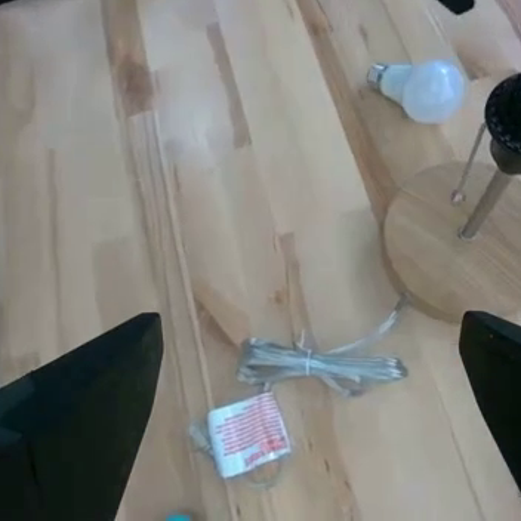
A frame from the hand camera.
fingertips to the disc located at x=459, y=276, forward component along the tool axis only? No need to be exact. Spell it out.
=> eleven inches
Along the gripper's forward direction, how far do the fingertips have left to the lightbulb located at x=424, y=86? No need to be exact. Spell it out.
=> fifteen inches
What's the left-right and up-down distance between where the gripper is pointing and the lightbulb located at x=424, y=86? No need to be exact. Spell it out.
=> right: five inches, then up: two inches
